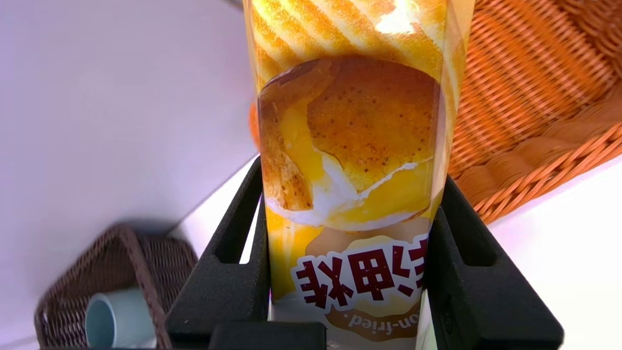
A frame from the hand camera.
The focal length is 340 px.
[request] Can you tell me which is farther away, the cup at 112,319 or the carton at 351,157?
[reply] The cup
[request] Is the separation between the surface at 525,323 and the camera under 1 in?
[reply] Nope
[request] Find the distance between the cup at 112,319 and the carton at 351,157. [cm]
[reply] 51.4 cm
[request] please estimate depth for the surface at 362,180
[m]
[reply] 0.083 m
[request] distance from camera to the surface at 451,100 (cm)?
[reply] 7.9 cm
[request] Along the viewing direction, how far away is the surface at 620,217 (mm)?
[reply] 243 mm
